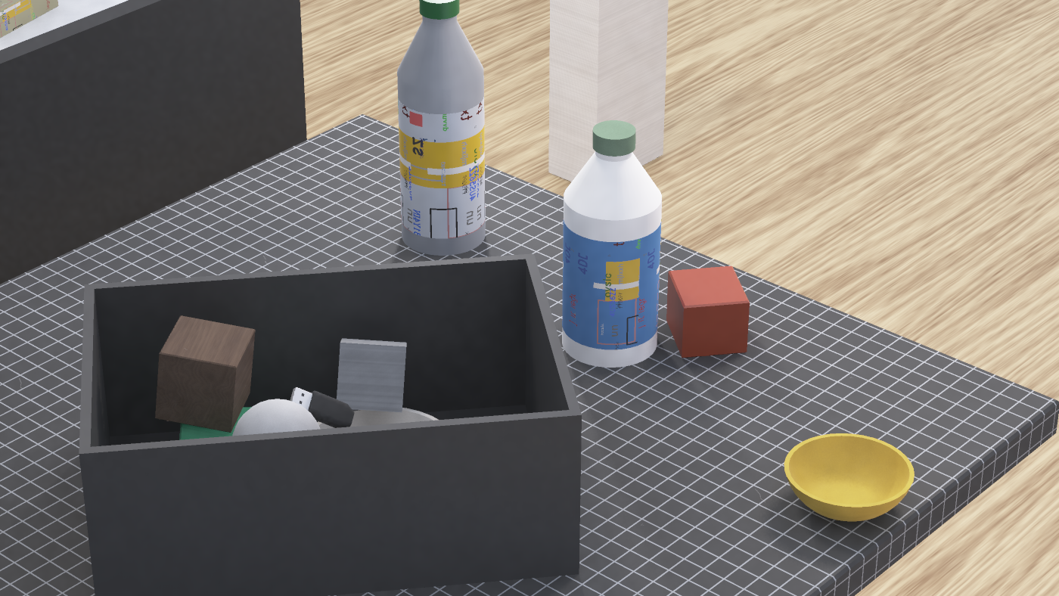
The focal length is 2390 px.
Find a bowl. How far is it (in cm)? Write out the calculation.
Location: (849, 476)
Edges: (787, 477), (913, 477)
Size in the image = 913 - 787 = 126 px
Actual size: about 8.2 cm
Distance from the camera = focal length * actual size / size in the image = 2390 * 8.2 / 126 = 155.5 cm
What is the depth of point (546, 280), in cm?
182.6
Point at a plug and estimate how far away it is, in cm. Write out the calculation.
Location: (324, 408)
Edges: (291, 395), (351, 420)
Size in the image = sqrt((351 - 291)^2 + (420 - 395)^2) = 65 px
Actual size: about 4.2 cm
Distance from the camera = focal length * actual size / size in the image = 2390 * 4.2 / 65 = 154.4 cm
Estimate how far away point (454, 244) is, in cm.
185.5
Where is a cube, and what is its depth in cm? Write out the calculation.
Location: (204, 374)
Edges: (194, 425), (214, 321)
Size in the image = sqrt((214 - 194)^2 + (425 - 321)^2) = 106 px
Actual size: about 6.8 cm
Distance from the camera = focal length * actual size / size in the image = 2390 * 6.8 / 106 = 153.3 cm
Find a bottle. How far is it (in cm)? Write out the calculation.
Location: (441, 136)
Edges: (398, 128), (483, 127)
Size in the image = sqrt((483 - 398)^2 + (128 - 127)^2) = 85 px
Actual size: about 6.4 cm
Distance from the camera = focal length * actual size / size in the image = 2390 * 6.4 / 85 = 180.0 cm
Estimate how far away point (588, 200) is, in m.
1.66
